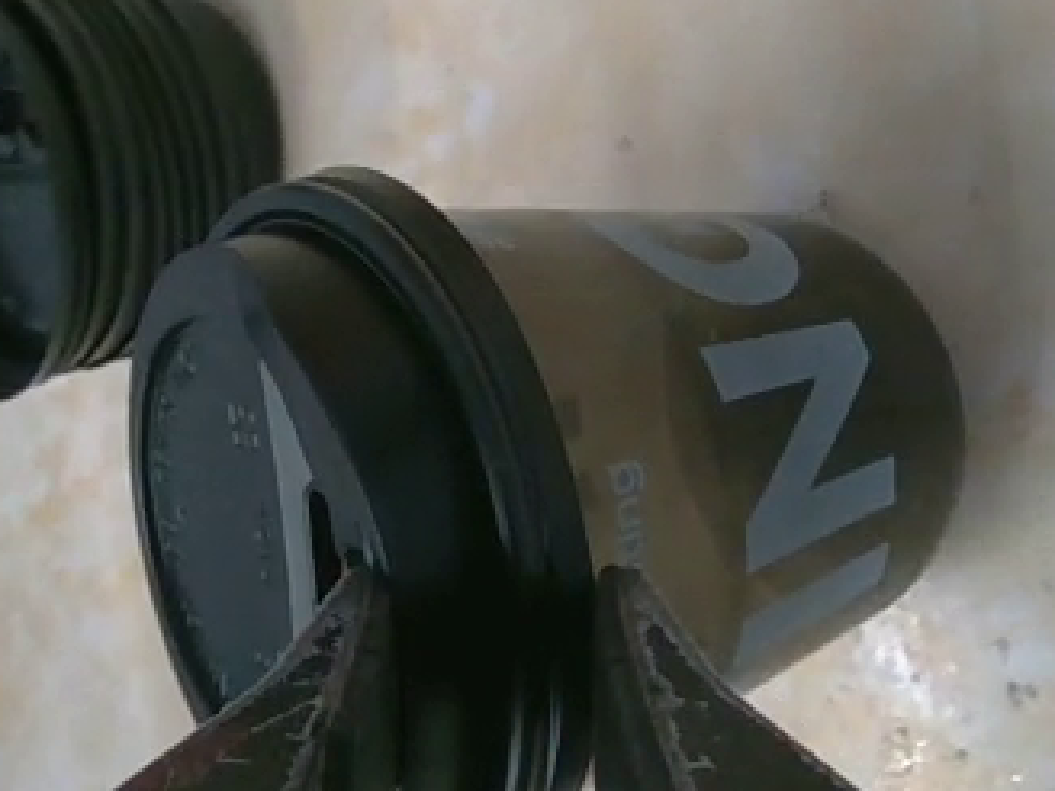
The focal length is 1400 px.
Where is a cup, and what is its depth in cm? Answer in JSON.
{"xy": [490, 400], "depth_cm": 14.0}
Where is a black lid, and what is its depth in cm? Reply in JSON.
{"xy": [348, 438], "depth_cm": 14.0}
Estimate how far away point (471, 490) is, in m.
0.141
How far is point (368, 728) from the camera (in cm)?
11.2
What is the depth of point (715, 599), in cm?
16.5
